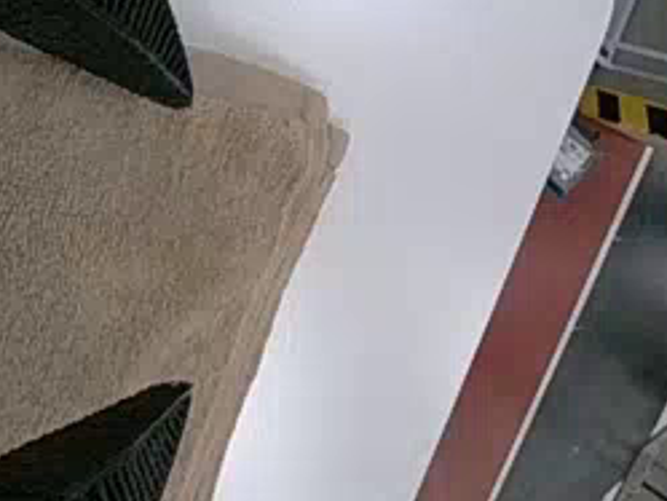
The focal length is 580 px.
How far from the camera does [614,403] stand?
4.22 metres

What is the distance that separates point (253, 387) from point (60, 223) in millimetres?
133

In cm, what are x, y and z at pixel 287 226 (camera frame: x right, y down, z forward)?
(-1.9, -1.1, 26.8)

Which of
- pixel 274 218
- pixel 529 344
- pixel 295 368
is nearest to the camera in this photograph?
pixel 274 218

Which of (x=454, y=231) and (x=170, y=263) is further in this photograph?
(x=454, y=231)

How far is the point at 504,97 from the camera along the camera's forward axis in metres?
0.33

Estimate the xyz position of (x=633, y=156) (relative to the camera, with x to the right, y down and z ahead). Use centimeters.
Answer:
(141.7, -44.5, 256.5)

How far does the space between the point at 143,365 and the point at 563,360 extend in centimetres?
322.3

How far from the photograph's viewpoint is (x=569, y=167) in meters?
1.85

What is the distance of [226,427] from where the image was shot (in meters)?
0.29

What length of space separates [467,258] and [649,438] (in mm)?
6535

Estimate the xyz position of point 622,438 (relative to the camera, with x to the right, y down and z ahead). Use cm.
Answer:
(258.3, 168.7, 488.0)

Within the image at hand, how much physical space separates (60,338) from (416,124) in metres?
0.19

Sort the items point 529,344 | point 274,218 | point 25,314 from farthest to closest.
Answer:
point 529,344, point 274,218, point 25,314

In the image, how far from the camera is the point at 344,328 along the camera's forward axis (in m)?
0.33

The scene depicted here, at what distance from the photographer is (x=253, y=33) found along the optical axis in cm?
22.6

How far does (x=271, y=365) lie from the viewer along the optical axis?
0.31m

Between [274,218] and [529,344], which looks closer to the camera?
[274,218]

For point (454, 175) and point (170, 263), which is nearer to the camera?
point (170, 263)

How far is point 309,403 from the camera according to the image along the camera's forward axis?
34.1cm

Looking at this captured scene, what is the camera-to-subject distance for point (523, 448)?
10.752 feet

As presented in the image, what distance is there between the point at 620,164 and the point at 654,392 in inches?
137.80

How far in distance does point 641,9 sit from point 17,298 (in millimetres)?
2107
